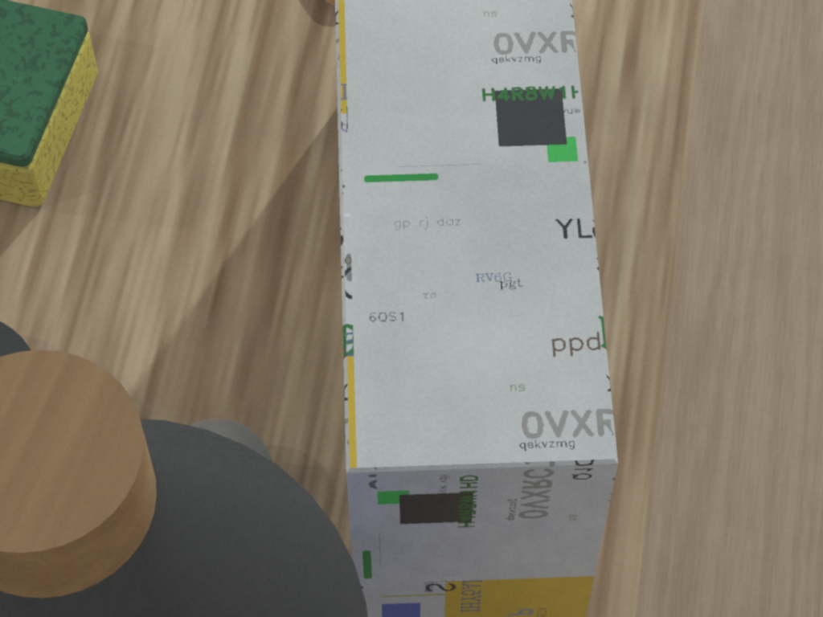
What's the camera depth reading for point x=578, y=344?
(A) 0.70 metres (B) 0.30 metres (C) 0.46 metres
C
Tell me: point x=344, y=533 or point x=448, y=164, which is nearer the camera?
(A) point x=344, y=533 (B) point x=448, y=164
B
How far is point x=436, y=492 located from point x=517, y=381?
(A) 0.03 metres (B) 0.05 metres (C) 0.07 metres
A
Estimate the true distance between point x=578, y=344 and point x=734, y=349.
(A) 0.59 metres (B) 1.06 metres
B
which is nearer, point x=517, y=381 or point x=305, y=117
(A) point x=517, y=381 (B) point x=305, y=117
A
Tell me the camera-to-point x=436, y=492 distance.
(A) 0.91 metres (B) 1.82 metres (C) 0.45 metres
C
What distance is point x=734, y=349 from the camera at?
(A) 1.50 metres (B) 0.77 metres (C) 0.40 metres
A
